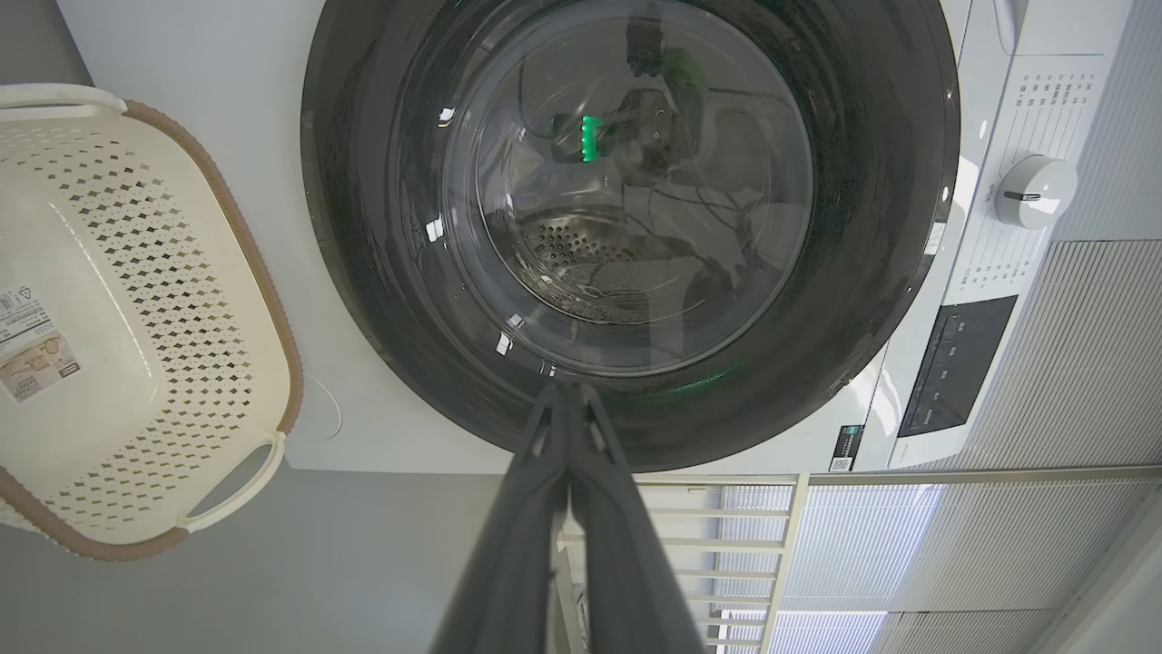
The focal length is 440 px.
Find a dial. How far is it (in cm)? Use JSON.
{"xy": [1033, 188], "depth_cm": 28.0}
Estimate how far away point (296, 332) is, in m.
0.431
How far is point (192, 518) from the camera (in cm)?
30.1
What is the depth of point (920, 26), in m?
0.236
